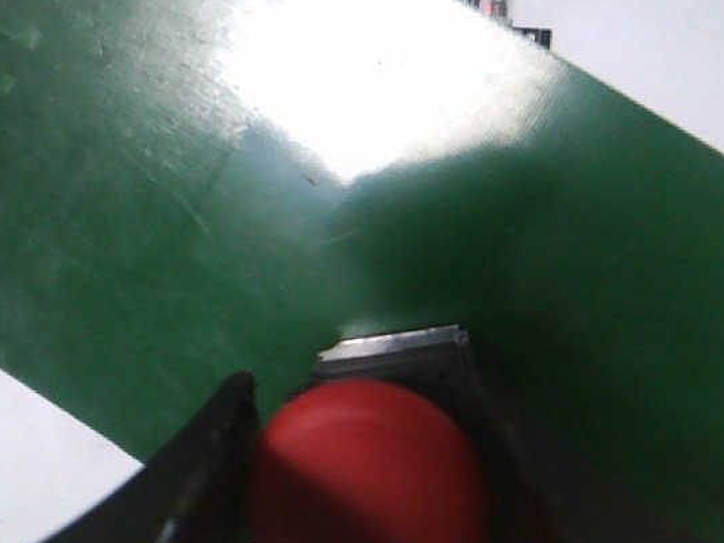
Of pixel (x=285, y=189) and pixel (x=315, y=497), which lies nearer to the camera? pixel (x=315, y=497)
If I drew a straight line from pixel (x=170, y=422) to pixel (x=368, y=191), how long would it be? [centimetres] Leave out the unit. 8.2
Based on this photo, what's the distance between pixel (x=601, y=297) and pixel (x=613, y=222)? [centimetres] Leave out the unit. 1.9
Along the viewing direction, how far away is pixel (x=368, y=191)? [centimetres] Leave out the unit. 17.1
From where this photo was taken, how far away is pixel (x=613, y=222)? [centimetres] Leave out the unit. 16.6
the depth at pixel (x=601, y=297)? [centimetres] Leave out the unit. 16.8
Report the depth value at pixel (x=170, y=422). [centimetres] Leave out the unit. 18.2
